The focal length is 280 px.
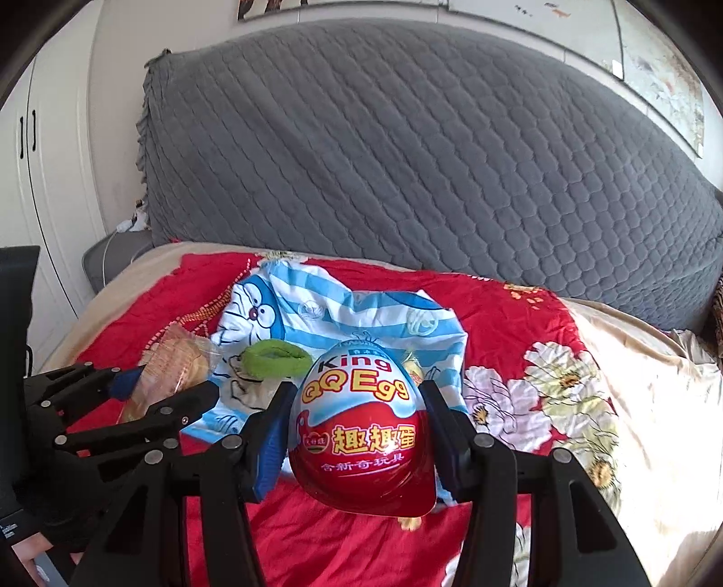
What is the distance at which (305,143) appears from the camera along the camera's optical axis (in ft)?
1.57

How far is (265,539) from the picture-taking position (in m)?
0.18

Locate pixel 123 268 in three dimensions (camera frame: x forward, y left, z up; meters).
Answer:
(0.590, 0.698, 0.138)

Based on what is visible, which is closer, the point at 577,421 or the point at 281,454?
the point at 281,454

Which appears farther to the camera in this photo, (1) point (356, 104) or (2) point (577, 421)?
(1) point (356, 104)

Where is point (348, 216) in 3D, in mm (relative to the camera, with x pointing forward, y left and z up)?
(550, 23, 204)

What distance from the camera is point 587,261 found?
1.581 ft

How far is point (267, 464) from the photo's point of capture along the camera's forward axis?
0.235ft

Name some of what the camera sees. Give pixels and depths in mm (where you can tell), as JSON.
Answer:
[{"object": "packet", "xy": [176, 370], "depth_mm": 138}, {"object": "white wardrobe", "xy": [40, 158]}, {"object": "green scrunchie", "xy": [275, 359], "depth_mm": 277}]

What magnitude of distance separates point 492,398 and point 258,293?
0.33 m

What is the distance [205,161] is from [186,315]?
40.5 centimetres

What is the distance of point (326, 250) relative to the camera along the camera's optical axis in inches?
23.53

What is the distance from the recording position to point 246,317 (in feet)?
1.18

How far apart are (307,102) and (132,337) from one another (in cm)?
54.2

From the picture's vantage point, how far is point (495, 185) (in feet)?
1.52

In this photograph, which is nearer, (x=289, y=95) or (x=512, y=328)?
(x=512, y=328)

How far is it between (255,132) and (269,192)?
0.486 ft

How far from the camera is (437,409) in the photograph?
9.0 cm
